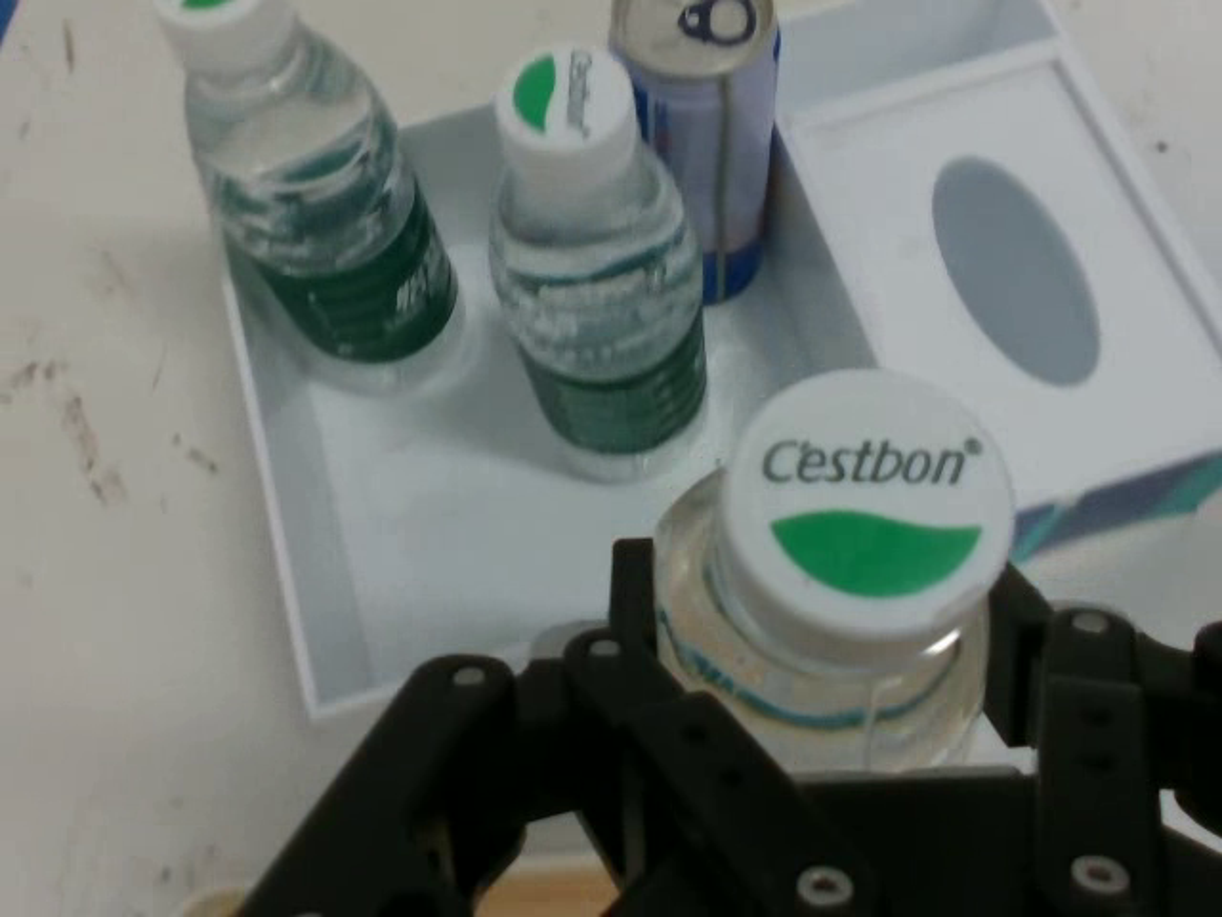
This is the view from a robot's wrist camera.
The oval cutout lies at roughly 36.7 cm from the camera.
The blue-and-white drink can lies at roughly 35.7 cm from the camera.
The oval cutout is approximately 3.9 cm in width.
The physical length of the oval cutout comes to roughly 8.3 cm.
